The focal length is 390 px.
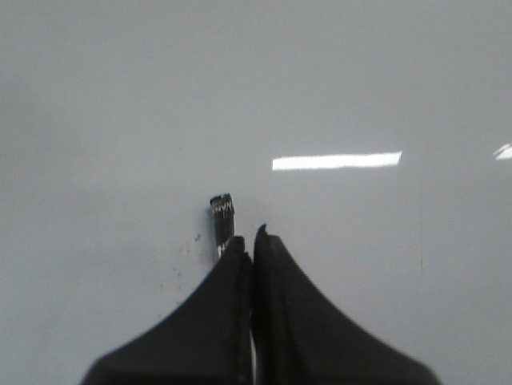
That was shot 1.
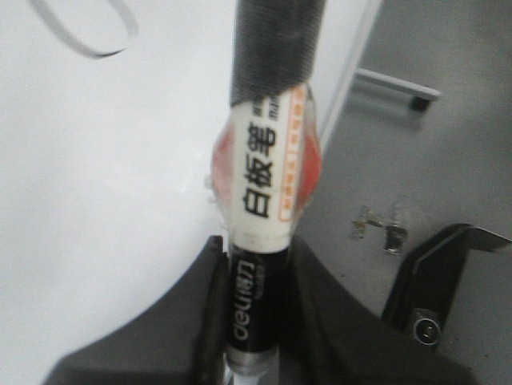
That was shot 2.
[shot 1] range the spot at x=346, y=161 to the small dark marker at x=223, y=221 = 136 millimetres
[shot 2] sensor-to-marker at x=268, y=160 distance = 89 millimetres
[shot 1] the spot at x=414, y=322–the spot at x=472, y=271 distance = 76 millimetres
